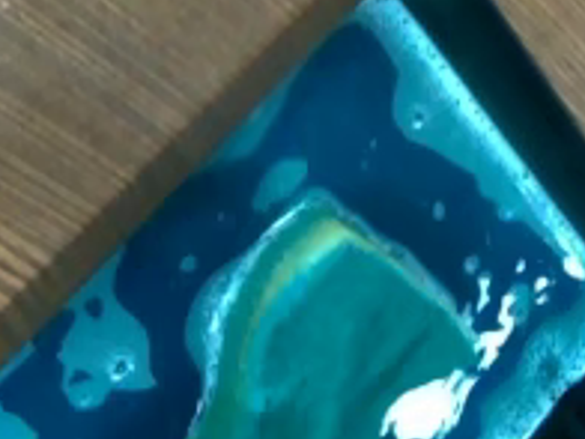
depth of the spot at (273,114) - 27.7 cm
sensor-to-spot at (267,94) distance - 27.7 cm
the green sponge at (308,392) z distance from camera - 27.5 cm
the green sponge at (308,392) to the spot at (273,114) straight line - 7.9 cm
